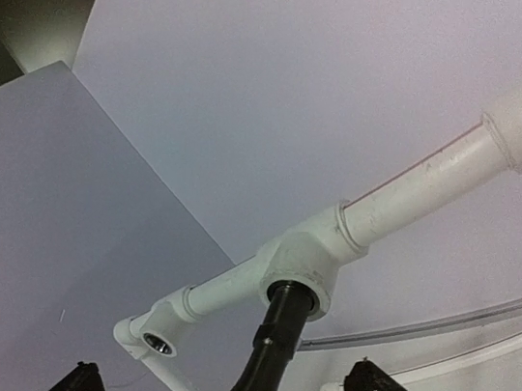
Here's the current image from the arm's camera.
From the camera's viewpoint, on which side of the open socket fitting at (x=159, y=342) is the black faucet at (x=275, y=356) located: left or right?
right
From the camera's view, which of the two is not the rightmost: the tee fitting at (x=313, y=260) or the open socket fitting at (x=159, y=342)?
the open socket fitting
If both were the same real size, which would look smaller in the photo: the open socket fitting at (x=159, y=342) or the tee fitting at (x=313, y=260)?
the open socket fitting
